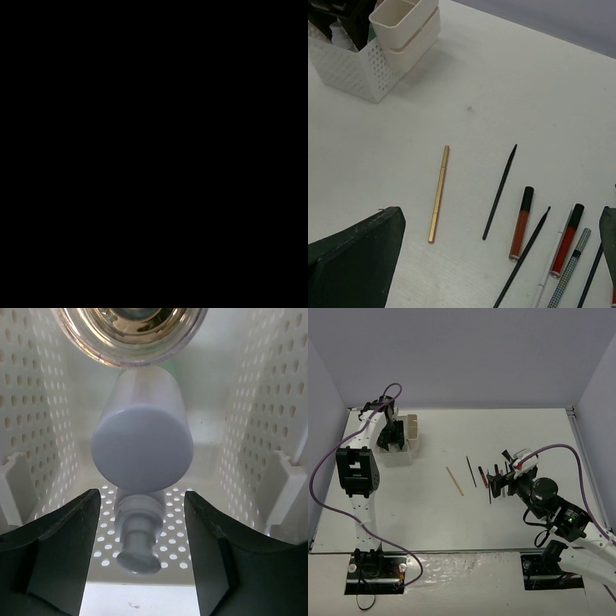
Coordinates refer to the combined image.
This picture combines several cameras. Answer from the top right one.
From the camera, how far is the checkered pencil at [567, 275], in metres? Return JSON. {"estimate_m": 0.392}
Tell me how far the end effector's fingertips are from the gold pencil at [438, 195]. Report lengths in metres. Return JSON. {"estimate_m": 0.311}
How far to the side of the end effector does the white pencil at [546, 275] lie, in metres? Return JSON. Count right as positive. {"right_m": 0.056}
